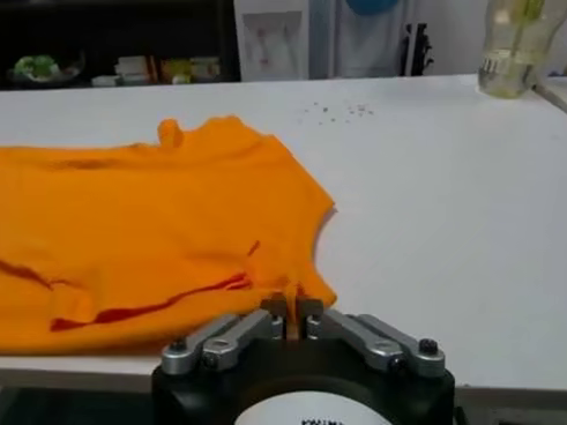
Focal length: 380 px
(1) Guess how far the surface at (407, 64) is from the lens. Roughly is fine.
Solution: 1.64 meters
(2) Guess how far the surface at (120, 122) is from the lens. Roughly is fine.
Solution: 0.60 meters
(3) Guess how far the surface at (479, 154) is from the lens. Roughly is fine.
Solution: 0.46 meters
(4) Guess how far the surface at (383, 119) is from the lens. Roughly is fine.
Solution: 0.56 meters
